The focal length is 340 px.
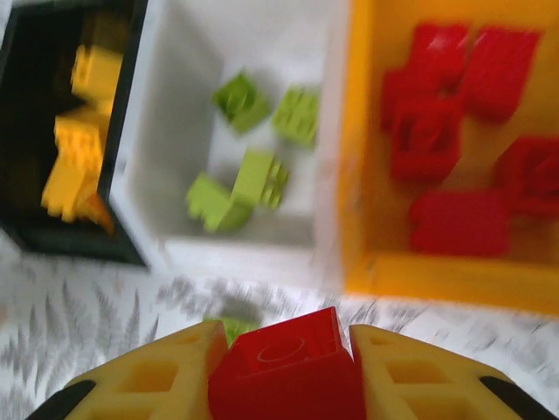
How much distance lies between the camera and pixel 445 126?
0.569 ft

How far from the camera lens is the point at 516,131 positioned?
0.198 meters

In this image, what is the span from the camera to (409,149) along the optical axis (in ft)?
0.577

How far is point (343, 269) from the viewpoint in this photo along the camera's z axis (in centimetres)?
16.7

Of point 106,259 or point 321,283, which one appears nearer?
point 321,283

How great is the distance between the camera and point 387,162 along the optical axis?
0.692 ft

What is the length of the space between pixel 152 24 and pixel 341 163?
0.144 metres

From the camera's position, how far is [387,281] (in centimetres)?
16.9

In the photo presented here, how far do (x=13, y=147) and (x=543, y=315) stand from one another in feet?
1.100

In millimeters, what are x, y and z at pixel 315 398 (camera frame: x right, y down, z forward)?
(7, 39, 70)

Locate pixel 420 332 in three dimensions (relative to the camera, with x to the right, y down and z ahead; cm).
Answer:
(8.0, 7.1, 19.6)

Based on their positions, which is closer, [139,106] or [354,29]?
[354,29]

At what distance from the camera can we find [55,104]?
0.870 feet

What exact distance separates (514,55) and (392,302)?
0.510 feet

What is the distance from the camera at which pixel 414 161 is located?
6.81 inches

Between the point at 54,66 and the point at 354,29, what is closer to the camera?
the point at 354,29

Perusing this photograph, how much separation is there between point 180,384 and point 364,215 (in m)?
0.107
